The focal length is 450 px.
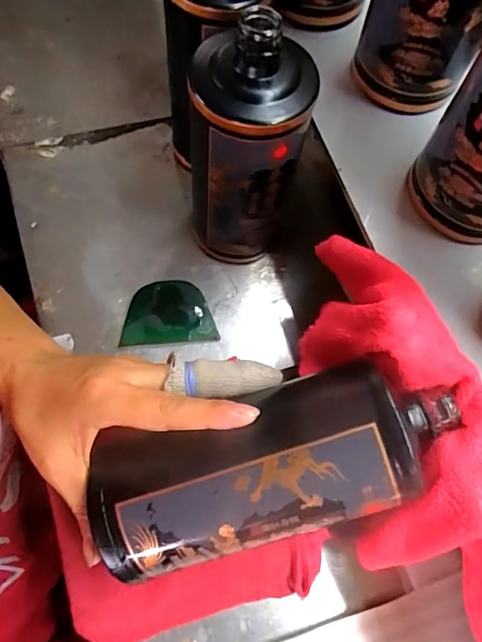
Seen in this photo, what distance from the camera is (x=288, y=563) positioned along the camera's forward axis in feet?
0.971

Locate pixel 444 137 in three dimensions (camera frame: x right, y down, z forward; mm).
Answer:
(115, -104, 256)

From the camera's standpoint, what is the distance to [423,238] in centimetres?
30.6

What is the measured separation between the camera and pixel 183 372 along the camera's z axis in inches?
9.77

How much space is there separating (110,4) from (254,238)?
0.393 meters

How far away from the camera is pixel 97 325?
0.387 m

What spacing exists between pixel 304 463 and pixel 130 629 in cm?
17.1

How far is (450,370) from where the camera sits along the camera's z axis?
0.803ft

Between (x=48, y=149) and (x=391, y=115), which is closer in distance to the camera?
(x=391, y=115)

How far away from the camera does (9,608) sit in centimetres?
33.4

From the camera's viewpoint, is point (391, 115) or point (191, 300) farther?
point (191, 300)

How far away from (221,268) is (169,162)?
0.129 m

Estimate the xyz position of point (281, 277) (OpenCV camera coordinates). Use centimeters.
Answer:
(3.8, -4.0, 41.7)

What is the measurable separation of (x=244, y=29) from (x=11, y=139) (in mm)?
306

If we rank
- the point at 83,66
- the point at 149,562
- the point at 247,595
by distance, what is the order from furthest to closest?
the point at 83,66 > the point at 247,595 > the point at 149,562

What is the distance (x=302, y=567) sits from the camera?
29.9 cm

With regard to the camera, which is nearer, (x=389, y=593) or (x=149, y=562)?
(x=149, y=562)

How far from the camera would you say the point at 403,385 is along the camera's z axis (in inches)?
9.79

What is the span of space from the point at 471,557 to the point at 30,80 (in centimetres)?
58.2

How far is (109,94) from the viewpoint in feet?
1.557

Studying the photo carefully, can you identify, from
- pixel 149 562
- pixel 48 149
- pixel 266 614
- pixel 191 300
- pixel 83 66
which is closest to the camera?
pixel 149 562

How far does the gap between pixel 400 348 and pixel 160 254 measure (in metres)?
0.246

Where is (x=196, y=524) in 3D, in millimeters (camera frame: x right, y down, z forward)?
(-22, 101, 224)
